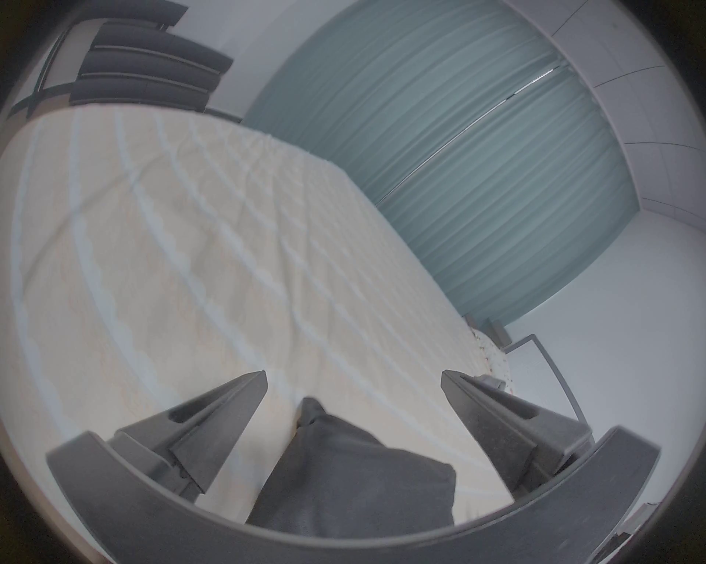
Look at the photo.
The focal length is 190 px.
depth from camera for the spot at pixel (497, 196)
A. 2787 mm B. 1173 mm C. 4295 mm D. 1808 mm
B
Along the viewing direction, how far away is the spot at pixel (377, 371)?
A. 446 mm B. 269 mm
B
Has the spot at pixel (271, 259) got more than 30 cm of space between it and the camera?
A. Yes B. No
B
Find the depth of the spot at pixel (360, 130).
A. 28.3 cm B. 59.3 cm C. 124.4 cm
C
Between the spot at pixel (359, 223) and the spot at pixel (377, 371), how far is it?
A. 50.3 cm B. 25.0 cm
A
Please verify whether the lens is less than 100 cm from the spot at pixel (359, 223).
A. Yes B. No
A
